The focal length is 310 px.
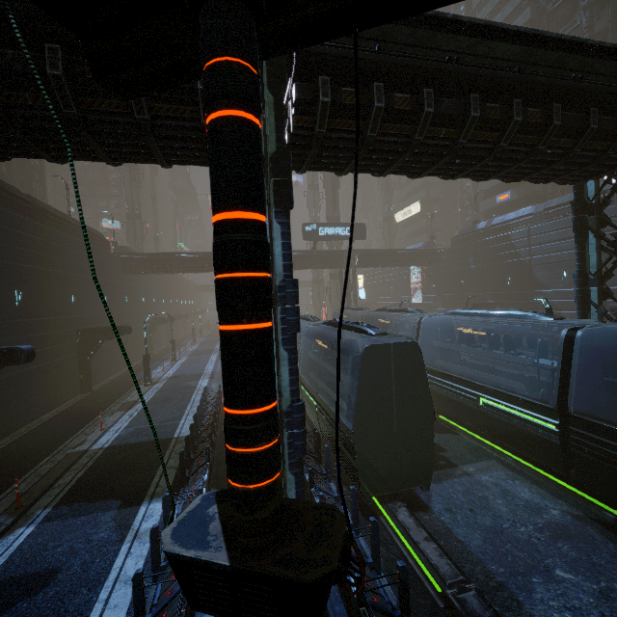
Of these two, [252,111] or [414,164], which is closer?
[252,111]

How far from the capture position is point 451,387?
15047mm

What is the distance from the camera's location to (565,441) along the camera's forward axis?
33.1 ft

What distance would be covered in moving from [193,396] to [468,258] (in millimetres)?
33891

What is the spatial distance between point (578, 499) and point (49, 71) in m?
18.2

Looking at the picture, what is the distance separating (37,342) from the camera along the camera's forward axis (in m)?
18.6

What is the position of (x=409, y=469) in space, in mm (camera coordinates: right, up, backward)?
(3181, -5069, -9742)

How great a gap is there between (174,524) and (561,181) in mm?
15671

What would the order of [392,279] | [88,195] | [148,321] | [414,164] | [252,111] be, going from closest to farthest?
[252,111]
[414,164]
[148,321]
[392,279]
[88,195]

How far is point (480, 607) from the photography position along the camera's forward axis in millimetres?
6367

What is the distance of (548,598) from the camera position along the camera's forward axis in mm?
7219

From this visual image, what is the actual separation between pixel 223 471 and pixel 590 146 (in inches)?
636

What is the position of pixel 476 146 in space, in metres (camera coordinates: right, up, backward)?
(4.77, 4.61, -8.75)

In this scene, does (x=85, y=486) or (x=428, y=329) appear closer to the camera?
(x=85, y=486)

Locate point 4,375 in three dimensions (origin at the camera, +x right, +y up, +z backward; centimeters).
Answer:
(-1573, -346, -1595)

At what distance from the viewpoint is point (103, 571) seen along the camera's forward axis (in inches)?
289

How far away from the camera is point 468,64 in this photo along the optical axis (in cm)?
775

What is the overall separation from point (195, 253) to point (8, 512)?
28.2m

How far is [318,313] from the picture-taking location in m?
59.4

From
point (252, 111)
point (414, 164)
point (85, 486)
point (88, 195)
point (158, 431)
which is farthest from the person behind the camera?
point (88, 195)

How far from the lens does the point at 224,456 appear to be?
1255 centimetres

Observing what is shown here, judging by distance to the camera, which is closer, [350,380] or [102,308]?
[350,380]

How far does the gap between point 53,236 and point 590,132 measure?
28.2 metres
